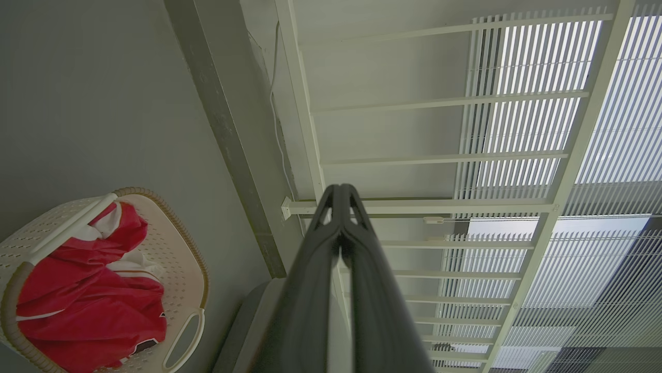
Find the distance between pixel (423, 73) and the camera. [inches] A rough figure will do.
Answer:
36 inches
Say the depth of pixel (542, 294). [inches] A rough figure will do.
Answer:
48 inches
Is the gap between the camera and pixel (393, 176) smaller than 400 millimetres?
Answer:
No
